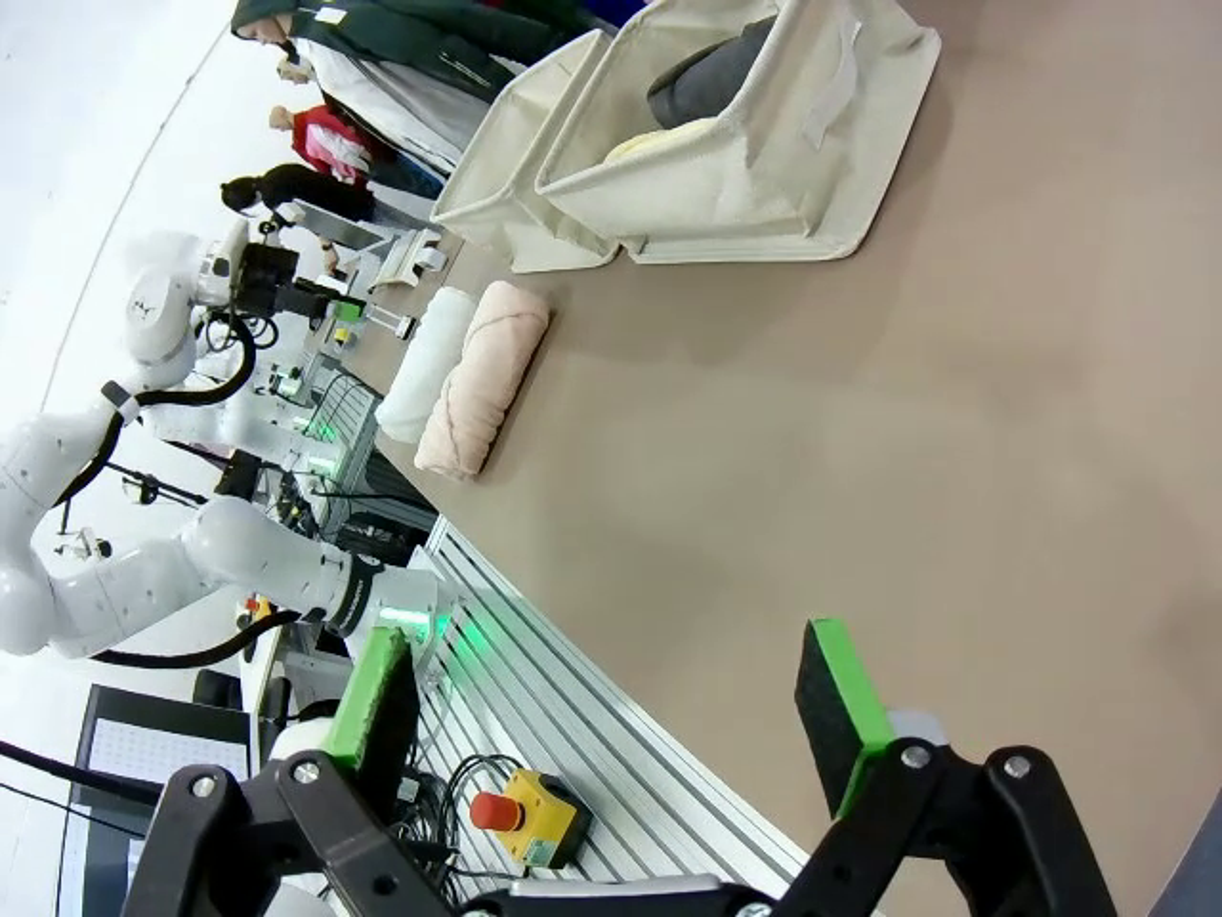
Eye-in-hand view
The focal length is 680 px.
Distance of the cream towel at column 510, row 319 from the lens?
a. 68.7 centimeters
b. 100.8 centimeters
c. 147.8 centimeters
a
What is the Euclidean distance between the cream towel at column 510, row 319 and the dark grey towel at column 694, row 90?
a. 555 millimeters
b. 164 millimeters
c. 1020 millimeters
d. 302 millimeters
d
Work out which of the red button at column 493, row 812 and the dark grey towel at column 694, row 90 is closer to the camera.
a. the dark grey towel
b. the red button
a
